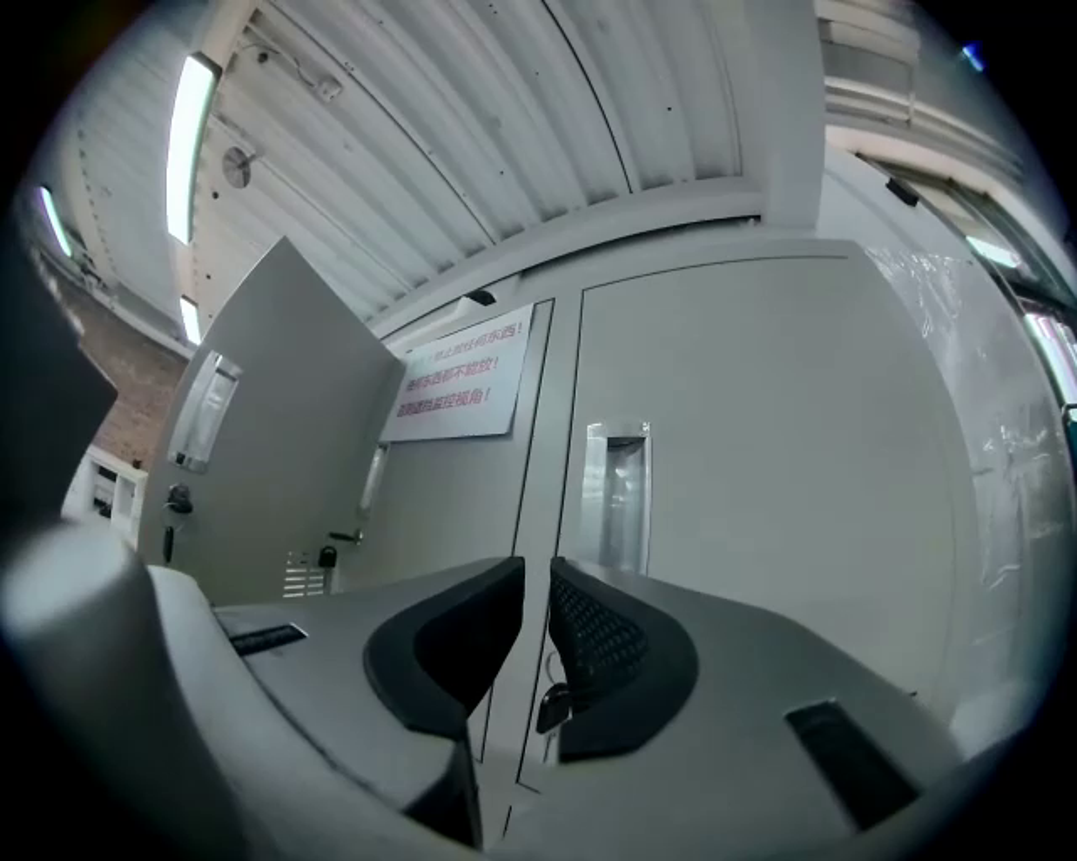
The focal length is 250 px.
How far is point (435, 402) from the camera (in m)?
0.27
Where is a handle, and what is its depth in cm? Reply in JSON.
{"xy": [615, 496], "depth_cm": 14.6}
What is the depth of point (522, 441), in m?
0.19
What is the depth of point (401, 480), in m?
0.25
